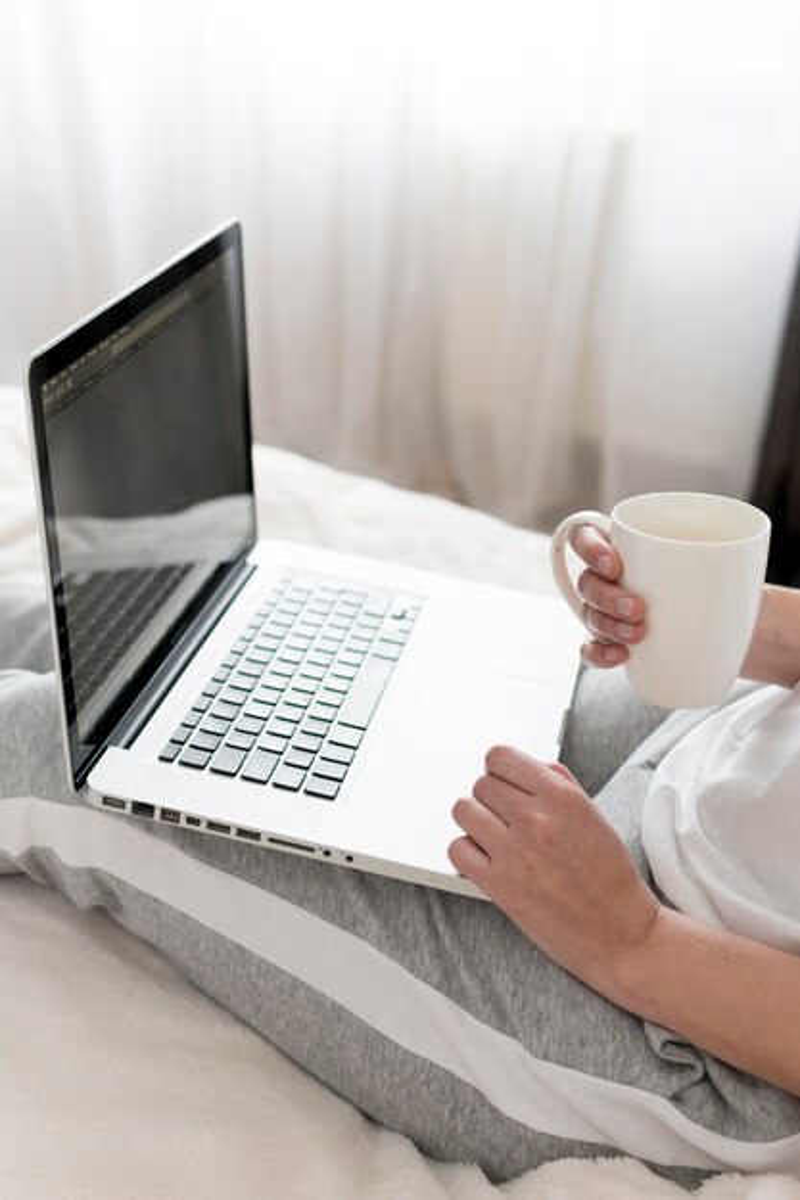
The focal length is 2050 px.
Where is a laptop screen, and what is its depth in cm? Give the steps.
Location: (142, 476)
Edge pixels: (77, 771), (188, 253)
Size in the image = √((188 − 77)² + (771 − 253)²) = 530 px
Actual size ≈ 29.2 cm
Distance = focal length × actual size / size in the image = 2050 × 29.2 / 530 = 112.9 cm
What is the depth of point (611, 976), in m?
1.009
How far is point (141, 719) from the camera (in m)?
1.109
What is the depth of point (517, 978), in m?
1.029
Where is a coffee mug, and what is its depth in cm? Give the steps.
Location: (682, 589)
Edge pixels: (660, 493), (708, 704)
Size in the image = √((708 − 660)² + (704 − 493)²) = 216 px
Actual size ≈ 10.6 cm
Distance = focal length × actual size / size in the image = 2050 × 10.6 / 216 = 100.6 cm
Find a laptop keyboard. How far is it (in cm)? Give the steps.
Location: (298, 687)
Edge pixels: (213, 773), (390, 591)
Size in the image = √((390 − 213)² + (773 − 591)²) = 254 px
Actual size ≈ 14.4 cm
Distance = focal length × actual size / size in the image = 2050 × 14.4 / 254 = 116.2 cm
